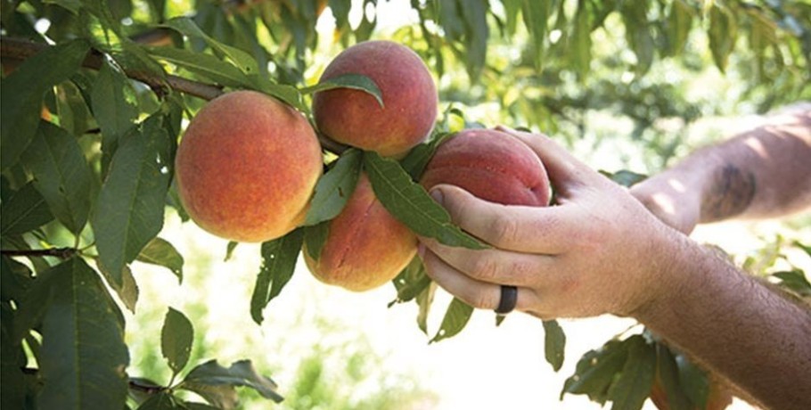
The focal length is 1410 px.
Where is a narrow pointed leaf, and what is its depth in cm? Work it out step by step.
Position in the image: (133, 196)
Endpoints: (111, 278), (156, 118)
Size in the image = √((156 − 111)² + (278 − 118)²) = 166 px
Physical size ≈ 8.5 cm
Depth = focal length × physical size / size in the image = 1410 × 8.5 / 166 = 72.2 cm
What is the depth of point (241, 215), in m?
0.760
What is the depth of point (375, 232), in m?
0.802
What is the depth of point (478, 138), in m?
0.826
